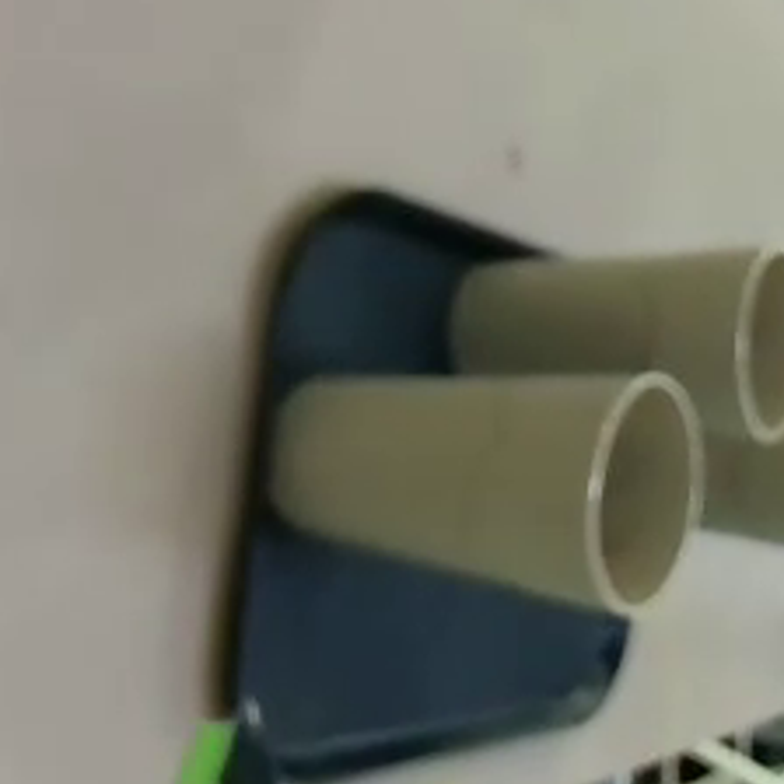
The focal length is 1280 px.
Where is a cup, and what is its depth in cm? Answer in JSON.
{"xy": [544, 484], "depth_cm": 43.6}
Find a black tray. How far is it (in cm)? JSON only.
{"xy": [372, 659], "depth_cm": 57.1}
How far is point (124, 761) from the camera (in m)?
0.444
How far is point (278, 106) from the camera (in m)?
0.522
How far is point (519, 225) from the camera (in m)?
0.681
